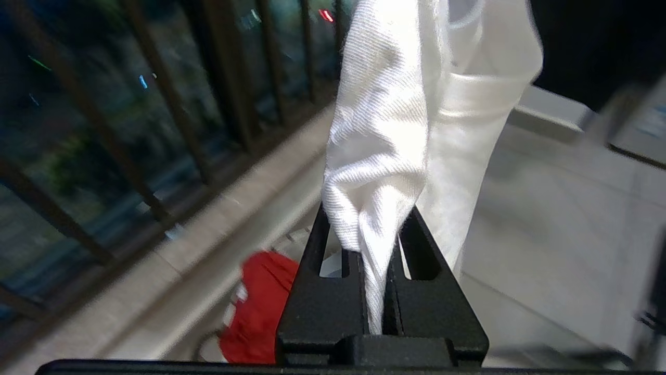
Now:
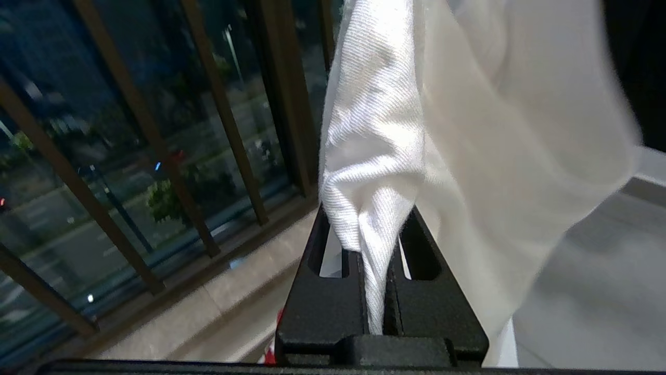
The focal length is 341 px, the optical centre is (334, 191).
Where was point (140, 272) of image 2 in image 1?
[84, 244]
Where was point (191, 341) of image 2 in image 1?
[153, 306]
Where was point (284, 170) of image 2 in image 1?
[223, 124]
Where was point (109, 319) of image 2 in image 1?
[56, 297]
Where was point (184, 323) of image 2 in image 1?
[141, 288]
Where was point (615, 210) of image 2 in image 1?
[516, 143]
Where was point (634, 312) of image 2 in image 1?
[529, 225]
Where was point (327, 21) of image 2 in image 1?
out of view
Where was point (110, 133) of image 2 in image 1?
[24, 96]
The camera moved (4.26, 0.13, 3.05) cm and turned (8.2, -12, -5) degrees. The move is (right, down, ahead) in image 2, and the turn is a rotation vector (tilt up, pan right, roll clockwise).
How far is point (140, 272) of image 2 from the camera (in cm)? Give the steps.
Same point in image 1: (84, 244)
Lens distortion: small
Corrected for the turn = (84, 244) rotated by (-8.2, 12, 5) degrees = (170, 269)
Parallax in x = 170 - 140 = 30 px
Pixels from centre = 170 - 334 = -164 px
Depth = (focal length · move right - pixels from centre · move ahead) / parallax = (341 · 4.26 - (-164) · 3.05) / 30 = (1452.66 - (-500.2)) / 30 = 1952.86 / 30 = 65.1 cm
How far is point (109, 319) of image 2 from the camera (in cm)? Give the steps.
Same point in image 1: (56, 297)
Lens distortion: small
Corrected for the turn = (56, 297) rotated by (-8.2, 12, 5) degrees = (140, 315)
Parallax in x = 140 - 109 = 31 px
Pixels from centre = 140 - 334 = -194 px
Depth = (focal length · move right - pixels from centre · move ahead) / parallax = (341 · 4.26 - (-194) · 3.05) / 31 = (1452.66 - (-591.7)) / 31 = 2044.36 / 31 = 65.9 cm
